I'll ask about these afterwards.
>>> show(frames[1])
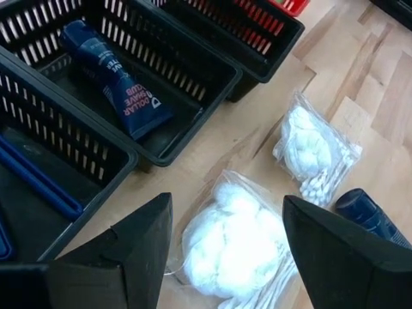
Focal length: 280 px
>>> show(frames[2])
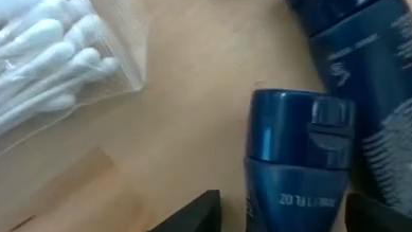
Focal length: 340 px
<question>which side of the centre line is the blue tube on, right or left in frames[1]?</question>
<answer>left</answer>
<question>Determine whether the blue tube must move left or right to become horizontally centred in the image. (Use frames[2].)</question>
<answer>left</answer>
